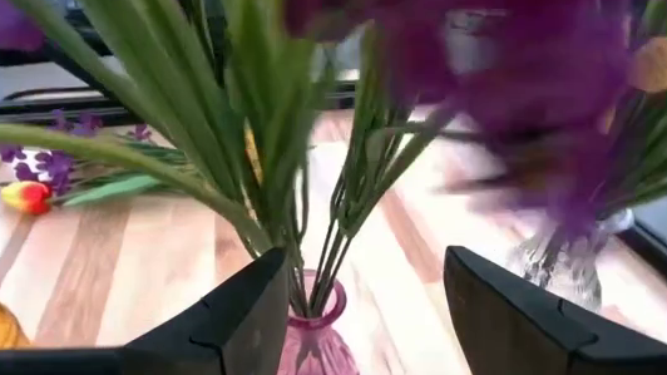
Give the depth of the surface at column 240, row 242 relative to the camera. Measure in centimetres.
40.1cm
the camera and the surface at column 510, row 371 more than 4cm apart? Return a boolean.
True
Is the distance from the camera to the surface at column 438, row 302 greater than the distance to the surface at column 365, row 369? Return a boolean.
True
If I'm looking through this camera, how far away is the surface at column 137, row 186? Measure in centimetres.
45.5cm
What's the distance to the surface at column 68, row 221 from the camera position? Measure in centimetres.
42.0cm
